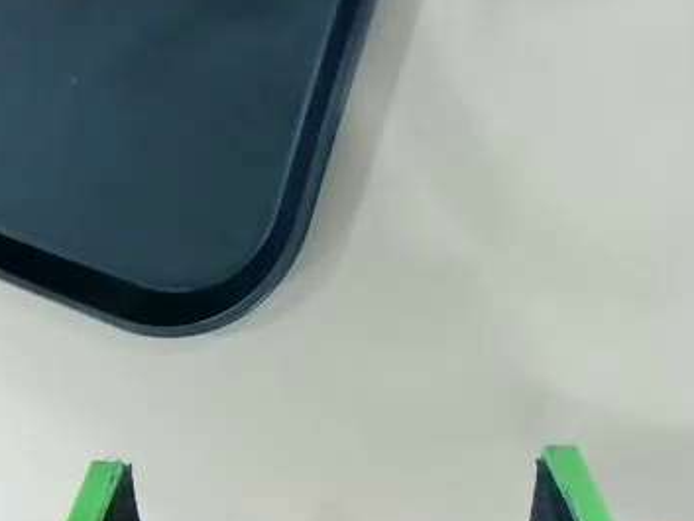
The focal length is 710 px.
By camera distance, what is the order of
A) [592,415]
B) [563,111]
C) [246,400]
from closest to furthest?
[563,111]
[592,415]
[246,400]

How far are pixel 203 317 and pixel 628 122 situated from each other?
16.3 centimetres

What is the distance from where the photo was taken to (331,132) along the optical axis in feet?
0.75

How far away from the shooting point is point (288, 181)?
0.807ft

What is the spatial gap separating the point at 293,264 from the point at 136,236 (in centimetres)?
6.2

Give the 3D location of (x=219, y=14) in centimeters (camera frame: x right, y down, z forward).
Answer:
(-4.5, -8.7, 23.8)

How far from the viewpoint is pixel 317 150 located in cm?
22.9

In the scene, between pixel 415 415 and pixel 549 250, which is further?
pixel 415 415

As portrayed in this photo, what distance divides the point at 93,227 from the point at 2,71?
0.248 feet

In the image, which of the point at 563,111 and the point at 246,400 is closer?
the point at 563,111

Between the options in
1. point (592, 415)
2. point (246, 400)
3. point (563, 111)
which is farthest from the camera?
point (246, 400)

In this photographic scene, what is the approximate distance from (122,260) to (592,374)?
0.594 ft

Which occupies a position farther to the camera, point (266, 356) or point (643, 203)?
point (266, 356)

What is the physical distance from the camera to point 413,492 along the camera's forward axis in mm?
268

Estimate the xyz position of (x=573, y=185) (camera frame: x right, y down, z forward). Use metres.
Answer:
(0.077, -0.025, 0.233)

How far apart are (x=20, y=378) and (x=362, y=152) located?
182 millimetres

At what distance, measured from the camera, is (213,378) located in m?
0.27

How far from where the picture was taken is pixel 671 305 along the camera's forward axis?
235 mm

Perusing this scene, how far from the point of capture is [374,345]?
257 mm

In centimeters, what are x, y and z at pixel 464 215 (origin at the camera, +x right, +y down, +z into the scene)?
(4.0, -1.6, 24.2)

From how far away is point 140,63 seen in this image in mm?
247

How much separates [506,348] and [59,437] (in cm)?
19.6

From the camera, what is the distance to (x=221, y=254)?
0.843 feet
